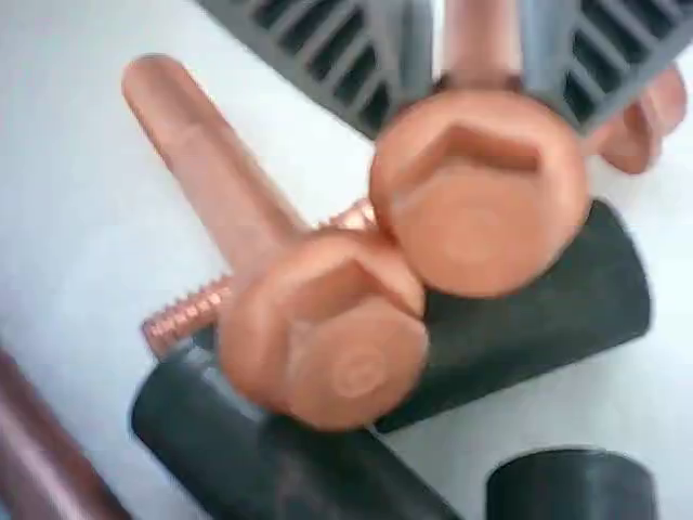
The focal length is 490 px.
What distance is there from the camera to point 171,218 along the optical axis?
146 millimetres

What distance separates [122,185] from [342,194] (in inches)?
2.48

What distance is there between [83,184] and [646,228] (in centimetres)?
15.6

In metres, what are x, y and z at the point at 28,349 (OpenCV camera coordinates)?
(-0.115, 0.036, 0.185)

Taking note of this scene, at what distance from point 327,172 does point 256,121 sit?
0.023 meters

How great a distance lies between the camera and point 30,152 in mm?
138

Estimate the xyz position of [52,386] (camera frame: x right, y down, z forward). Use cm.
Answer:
(-11.2, 5.3, 19.6)

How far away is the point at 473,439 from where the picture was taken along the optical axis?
187 millimetres

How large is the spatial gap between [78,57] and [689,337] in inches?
7.48

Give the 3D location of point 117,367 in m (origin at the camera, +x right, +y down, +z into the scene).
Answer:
(-0.082, 0.043, 0.186)

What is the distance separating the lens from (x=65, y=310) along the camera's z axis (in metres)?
0.172

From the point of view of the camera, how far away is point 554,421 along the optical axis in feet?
0.582

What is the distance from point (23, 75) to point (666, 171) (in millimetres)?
165

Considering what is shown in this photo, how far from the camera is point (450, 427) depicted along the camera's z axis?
18.5cm

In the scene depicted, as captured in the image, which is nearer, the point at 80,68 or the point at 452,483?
the point at 80,68

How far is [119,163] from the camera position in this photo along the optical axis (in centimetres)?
13.7

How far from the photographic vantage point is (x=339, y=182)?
13.4 cm

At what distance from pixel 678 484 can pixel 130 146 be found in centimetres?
23.0

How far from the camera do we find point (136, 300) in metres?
0.166

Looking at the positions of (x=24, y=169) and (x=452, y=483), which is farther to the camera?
(x=452, y=483)
